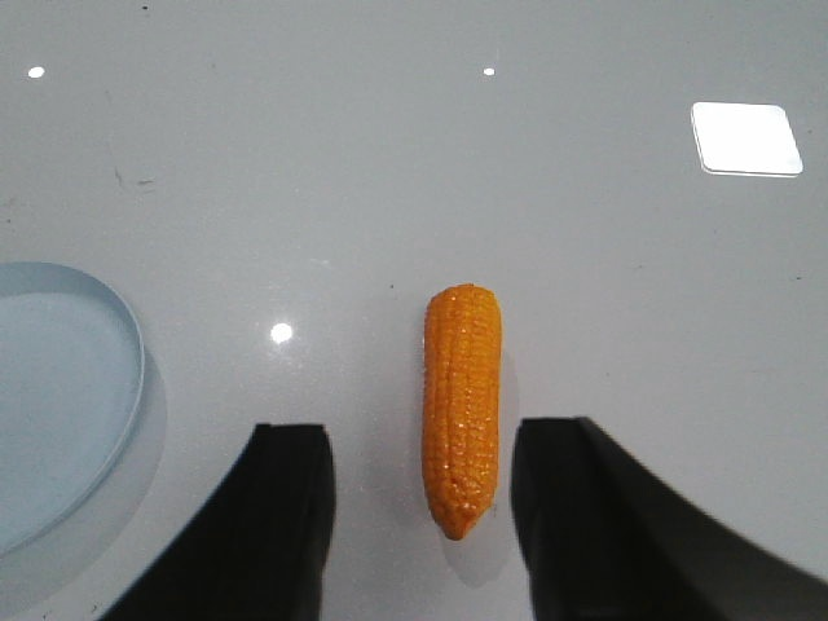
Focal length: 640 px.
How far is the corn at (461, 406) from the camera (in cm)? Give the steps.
Physical span ~ 13.4 cm
Edges: (458, 539), (464, 285)
Span in the image = sqrt((464 - 458)**2 + (539 - 285)**2) = 254 px
Distance = focal length * physical span / span in the image = 640 * 13.4 / 254 = 33.8 cm
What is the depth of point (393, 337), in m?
0.386
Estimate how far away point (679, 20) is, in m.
0.560
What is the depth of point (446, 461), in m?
0.299
